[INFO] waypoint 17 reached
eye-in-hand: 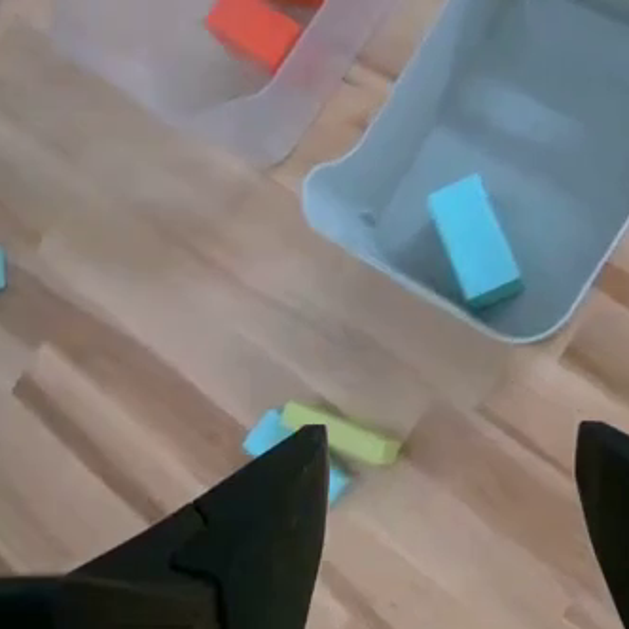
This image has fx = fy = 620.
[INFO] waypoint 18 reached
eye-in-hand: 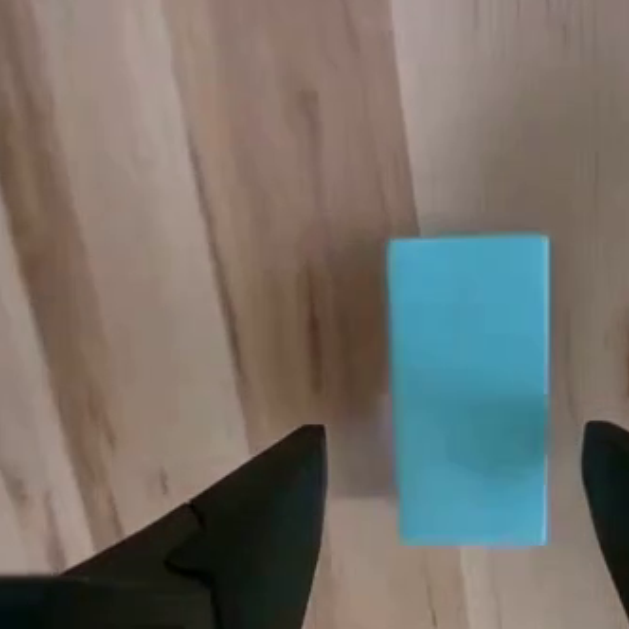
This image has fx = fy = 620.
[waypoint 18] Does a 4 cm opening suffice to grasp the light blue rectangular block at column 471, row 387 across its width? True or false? true
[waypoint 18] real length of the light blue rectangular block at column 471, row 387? about 6.1 cm
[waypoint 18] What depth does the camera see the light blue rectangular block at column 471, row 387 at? about 11.6 cm
